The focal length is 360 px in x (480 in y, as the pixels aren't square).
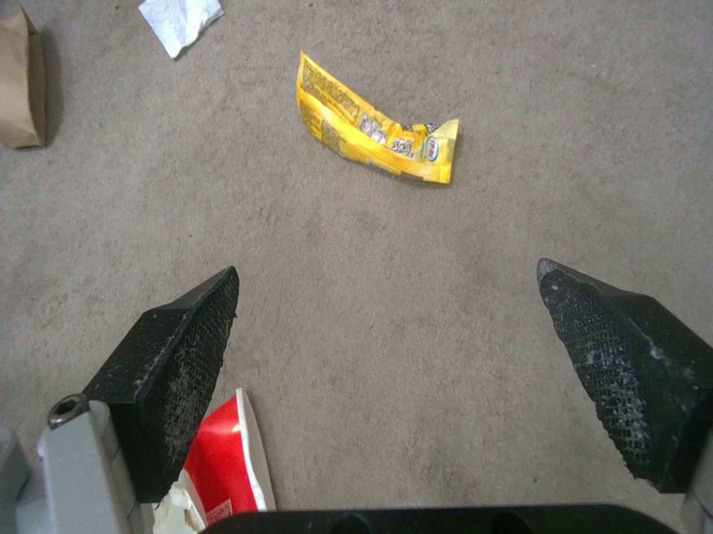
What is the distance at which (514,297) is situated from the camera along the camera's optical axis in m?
0.33

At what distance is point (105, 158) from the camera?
47.8 cm

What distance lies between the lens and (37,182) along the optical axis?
48.5cm

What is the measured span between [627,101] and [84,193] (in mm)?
642

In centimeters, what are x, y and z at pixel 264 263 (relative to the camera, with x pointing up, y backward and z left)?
(0.2, -38.4, 9.8)

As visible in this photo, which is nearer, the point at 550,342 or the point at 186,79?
the point at 550,342

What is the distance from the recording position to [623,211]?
337 millimetres

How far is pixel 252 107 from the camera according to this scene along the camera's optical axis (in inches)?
18.02

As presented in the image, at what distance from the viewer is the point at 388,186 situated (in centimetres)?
38.7

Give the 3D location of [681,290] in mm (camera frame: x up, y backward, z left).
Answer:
(-15, -307, -277)

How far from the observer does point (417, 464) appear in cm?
30.0

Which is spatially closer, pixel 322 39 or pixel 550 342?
pixel 550 342

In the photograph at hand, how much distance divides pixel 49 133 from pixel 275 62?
0.34m

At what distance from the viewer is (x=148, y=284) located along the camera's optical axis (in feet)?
1.33

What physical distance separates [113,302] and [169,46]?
0.30m

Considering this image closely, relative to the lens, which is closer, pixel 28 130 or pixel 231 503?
pixel 231 503

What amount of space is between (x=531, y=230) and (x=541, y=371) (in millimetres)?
102

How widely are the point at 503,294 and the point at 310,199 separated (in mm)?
211

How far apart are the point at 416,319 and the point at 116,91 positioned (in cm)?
49.6

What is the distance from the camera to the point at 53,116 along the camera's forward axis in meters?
0.52

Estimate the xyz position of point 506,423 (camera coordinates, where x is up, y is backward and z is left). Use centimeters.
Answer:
(-9.8, -29.9, -12.3)
